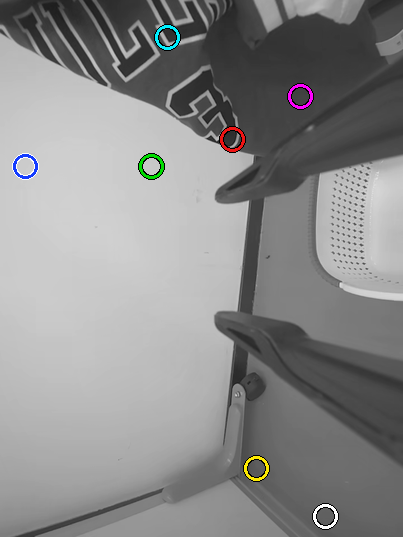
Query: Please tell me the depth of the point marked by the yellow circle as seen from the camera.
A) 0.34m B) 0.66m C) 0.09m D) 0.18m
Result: B
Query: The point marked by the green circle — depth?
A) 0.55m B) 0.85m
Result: A
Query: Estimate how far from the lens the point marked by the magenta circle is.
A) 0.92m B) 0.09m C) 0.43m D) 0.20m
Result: D
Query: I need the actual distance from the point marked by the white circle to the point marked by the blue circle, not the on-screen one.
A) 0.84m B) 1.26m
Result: A
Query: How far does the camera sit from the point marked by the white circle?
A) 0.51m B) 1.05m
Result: A
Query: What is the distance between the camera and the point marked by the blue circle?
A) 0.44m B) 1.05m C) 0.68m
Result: A
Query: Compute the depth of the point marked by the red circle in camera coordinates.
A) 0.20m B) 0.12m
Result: A
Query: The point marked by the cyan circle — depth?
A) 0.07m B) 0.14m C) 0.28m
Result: B
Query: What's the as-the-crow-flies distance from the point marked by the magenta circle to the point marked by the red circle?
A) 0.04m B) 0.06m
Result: B
